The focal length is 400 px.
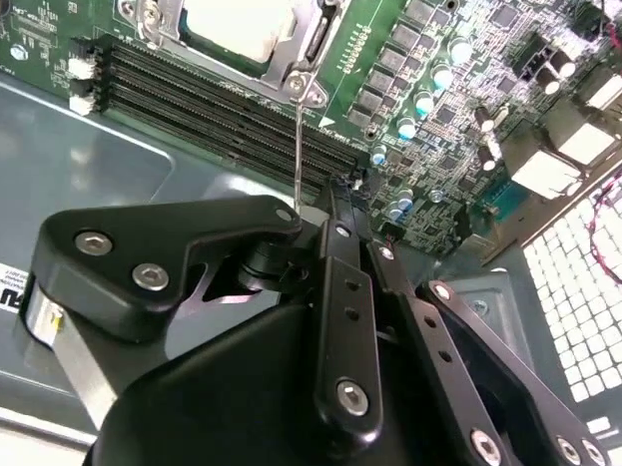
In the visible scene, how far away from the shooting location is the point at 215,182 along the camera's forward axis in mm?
220

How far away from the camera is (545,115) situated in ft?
0.58

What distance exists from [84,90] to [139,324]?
167 millimetres

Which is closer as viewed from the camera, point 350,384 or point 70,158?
point 350,384

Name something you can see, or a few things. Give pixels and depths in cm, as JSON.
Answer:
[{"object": "silvery cpu cover", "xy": [312, 40], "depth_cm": 16.8}]

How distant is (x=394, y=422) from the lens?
7.0 cm

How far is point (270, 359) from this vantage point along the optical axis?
0.234ft

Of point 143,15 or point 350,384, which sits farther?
point 143,15

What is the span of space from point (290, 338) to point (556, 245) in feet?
0.47

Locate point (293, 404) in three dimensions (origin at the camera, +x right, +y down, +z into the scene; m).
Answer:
(-0.003, 0.028, 0.065)

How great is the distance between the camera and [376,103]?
0.18m

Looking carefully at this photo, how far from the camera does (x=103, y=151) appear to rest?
0.20m

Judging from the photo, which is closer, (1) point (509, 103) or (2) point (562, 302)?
(2) point (562, 302)

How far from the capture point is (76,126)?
0.672 ft

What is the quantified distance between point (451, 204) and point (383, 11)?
0.355 ft

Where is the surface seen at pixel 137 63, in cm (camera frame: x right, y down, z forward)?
(-8.4, -8.2, 18.9)

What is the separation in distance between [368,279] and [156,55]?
0.519 ft

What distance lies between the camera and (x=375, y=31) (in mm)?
167
